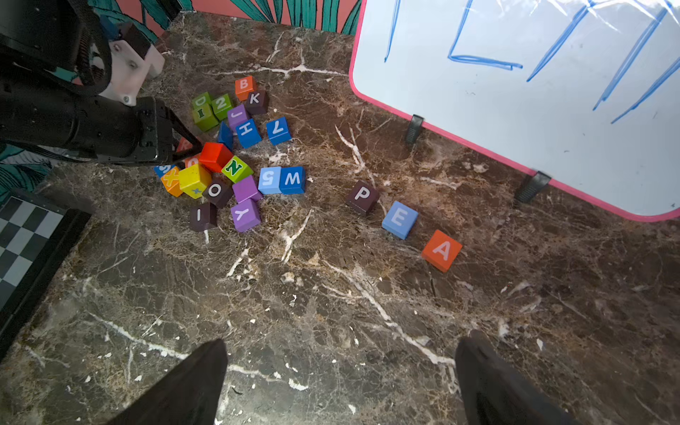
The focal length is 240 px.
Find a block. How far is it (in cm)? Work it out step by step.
Location: (441, 250)
Edges: (432, 265), (450, 237)
Span in pixels = sqrt((450 - 432)^2 + (265 - 237)^2) = 33 px
Real span: about 3.4 cm
Depth = focal length * real span / span in pixels = 240 * 3.4 / 33 = 24.7 cm
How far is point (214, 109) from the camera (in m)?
0.379
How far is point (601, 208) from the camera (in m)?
0.248
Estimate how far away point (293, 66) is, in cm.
40.1
